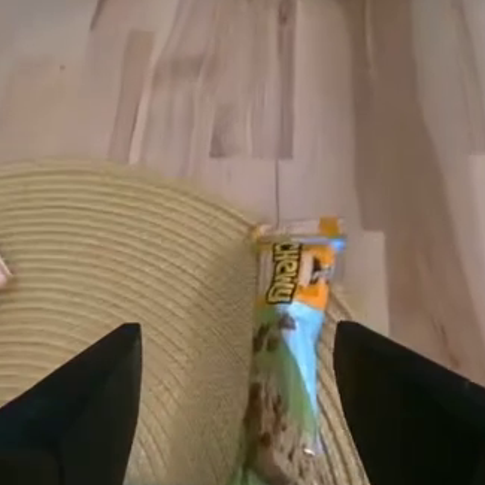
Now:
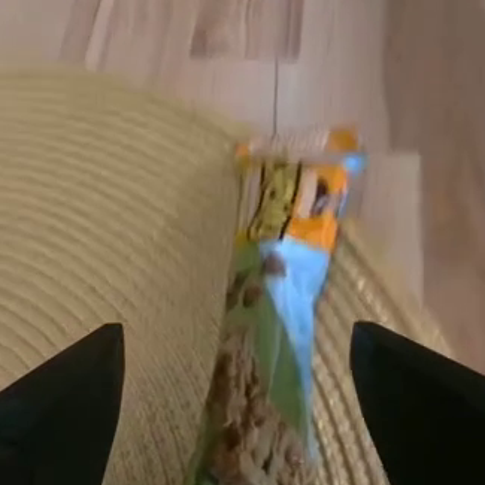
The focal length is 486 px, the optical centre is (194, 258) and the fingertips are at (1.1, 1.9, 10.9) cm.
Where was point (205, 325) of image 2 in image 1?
[237, 363]
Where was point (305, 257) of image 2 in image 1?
[307, 314]
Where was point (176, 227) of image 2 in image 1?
[209, 291]
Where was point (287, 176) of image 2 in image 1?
[291, 256]
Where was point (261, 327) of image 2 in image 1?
[281, 365]
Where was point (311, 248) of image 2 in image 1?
[311, 308]
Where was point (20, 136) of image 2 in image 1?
[82, 221]
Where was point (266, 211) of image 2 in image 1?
[278, 282]
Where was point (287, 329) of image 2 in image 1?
[298, 365]
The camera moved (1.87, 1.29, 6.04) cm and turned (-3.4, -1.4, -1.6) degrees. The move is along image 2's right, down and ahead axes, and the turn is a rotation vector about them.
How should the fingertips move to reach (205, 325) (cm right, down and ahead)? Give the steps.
Same point in image 1: (237, 363)
Lens distortion: small
With the camera's turn undone = (237, 363) rotated by (3.4, 1.4, 1.6) degrees = (246, 335)
Shift in x = 246 - 205 = 41 px
Pixels from centre = 246 - 194 = 52 px
Depth = (focal length · move right - pixels from centre · move ahead) / shift = (486 · 1.87 - 52 · 6.04) / 41 = (908.82 - 314.08) / 41 = 594.74 / 41 = 14.5 cm
Right of the camera = (x - centre x) · depth / focal length = (205 - 194) · 14.5 / 486 = 0.3 cm
Down from the camera = (y - centre y) · depth / focal length = (325 - 258) · 14.5 / 486 = 2.0 cm
Offset = (right, down, depth) - fingertips = (0.3, 2.0, 14.5) - (1.1, 1.9, 10.9) = (-0.8, 0.1, 3.6) cm
Between the fingers? no
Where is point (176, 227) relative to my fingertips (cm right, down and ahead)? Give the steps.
Same point in image 1: (209, 291)
Lens distortion: small
With the camera's turn undone = (209, 291) rotated by (3.4, 1.4, 1.6) degrees = (220, 263)
Shift in x = 220 - 176 = 44 px
Pixels from centre = 220 - 194 = 26 px
Depth = (focal length · move right - pixels from centre · move ahead) / shift = (486 · 1.87 - 26 · 6.04) / 44 = (908.82 - 157.04) / 44 = 751.78 / 44 = 17.1 cm
Right of the camera = (x - centre x) · depth / focal length = (176 - 194) · 17.1 / 486 = -0.6 cm
Down from the camera = (y - centre y) · depth / focal length = (227 - 258) · 17.1 / 486 = -1.1 cm
Offset = (right, down, depth) - fingertips = (-0.6, -1.1, 17.1) - (1.1, 1.9, 10.9) = (-1.7, -3.0, 6.2) cm
Between the fingers? no
